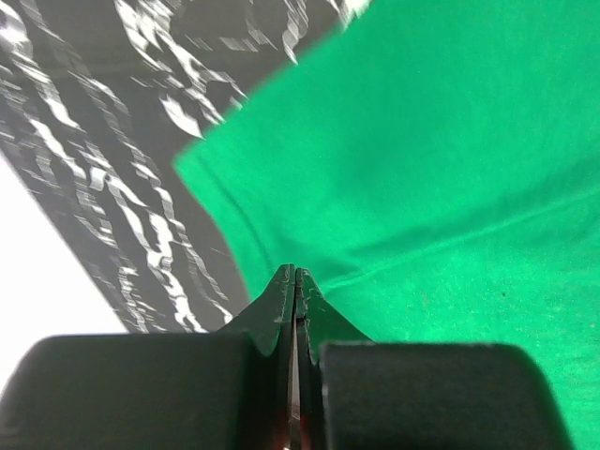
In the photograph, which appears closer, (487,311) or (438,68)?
(438,68)

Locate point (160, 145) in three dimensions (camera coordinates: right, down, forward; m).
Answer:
(-0.089, -0.053, 0.232)

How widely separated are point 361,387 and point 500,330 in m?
0.172

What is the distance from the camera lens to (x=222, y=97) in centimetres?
19.6

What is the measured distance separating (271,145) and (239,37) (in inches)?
2.12

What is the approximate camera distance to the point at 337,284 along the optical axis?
0.211m

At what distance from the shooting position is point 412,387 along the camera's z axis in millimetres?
38

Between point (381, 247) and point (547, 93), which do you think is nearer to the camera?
point (547, 93)

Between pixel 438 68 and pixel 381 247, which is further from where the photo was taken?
pixel 381 247

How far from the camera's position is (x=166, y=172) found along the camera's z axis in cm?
24.0

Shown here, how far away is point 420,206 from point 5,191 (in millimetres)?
393

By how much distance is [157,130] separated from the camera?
0.228 m

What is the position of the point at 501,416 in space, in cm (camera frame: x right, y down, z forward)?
(2.0, 1.9, 3.6)

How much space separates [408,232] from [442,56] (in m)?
0.078

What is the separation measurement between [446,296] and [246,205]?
0.118 meters

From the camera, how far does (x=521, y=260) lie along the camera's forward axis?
16.0 centimetres

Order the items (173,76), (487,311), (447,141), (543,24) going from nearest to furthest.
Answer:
(543,24) < (447,141) < (487,311) < (173,76)

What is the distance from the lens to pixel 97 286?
1.148ft

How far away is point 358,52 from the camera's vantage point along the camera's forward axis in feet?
0.504

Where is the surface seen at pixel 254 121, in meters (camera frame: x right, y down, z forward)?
(-0.024, -0.055, 0.187)

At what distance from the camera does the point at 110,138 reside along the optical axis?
0.251 m

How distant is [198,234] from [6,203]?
0.257 metres

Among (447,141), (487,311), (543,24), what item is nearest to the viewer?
(543,24)
